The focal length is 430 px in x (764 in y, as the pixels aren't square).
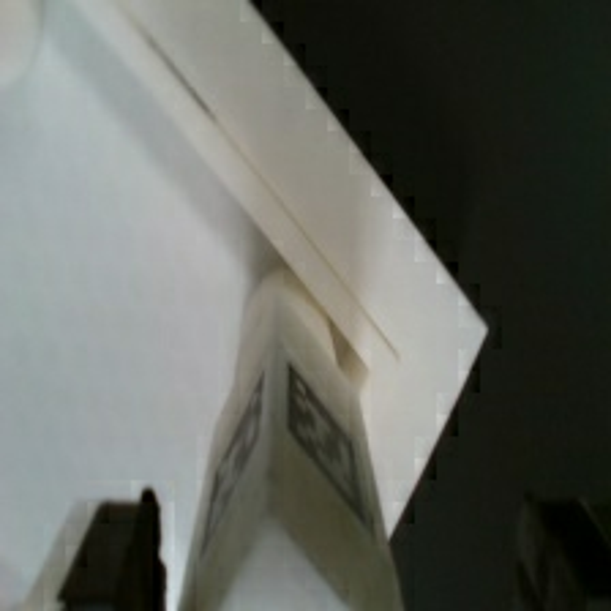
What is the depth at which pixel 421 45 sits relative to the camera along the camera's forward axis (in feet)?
0.482

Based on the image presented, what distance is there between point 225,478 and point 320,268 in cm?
4.9

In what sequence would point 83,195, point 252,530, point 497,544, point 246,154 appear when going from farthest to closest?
point 497,544 → point 83,195 → point 246,154 → point 252,530

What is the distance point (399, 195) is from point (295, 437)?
86 mm

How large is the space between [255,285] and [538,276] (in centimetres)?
10.6

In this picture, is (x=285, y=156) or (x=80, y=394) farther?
(x=80, y=394)

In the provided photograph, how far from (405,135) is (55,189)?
11.7cm

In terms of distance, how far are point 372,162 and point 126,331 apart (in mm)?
92

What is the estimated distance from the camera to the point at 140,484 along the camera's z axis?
16.0 cm

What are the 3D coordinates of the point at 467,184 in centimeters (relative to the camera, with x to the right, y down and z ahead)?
(5.7, -2.4, 15.5)

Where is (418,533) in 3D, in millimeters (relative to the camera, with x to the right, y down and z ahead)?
(44, 53, 175)

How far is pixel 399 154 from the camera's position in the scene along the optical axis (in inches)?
5.96

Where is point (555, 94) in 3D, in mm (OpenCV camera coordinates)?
(87, -41, 153)

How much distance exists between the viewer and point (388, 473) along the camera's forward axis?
0.452 feet

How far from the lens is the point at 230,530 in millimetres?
75

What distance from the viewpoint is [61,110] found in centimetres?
13.8

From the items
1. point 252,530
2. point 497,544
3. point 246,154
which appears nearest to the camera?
point 252,530

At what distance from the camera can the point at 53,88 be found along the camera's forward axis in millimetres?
137

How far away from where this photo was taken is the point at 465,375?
13.5 cm

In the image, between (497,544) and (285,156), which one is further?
(497,544)

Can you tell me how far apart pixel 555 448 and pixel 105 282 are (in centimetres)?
17.5

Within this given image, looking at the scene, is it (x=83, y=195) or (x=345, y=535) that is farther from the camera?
(x=83, y=195)

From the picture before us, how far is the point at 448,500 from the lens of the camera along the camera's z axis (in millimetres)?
174
